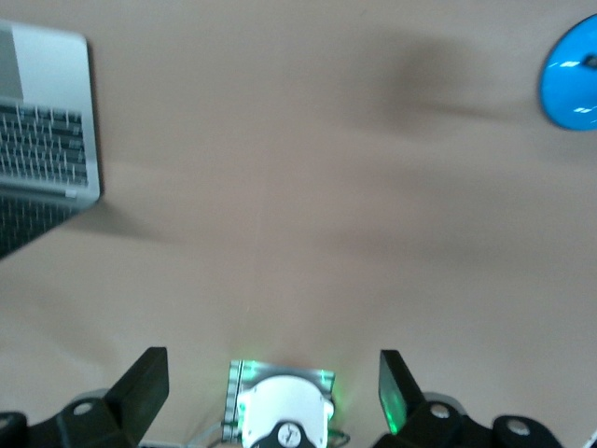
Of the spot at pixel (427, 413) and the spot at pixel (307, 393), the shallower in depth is the spot at pixel (427, 413).
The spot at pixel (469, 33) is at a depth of 43.9 cm.
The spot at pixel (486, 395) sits 70.5 cm from the camera.
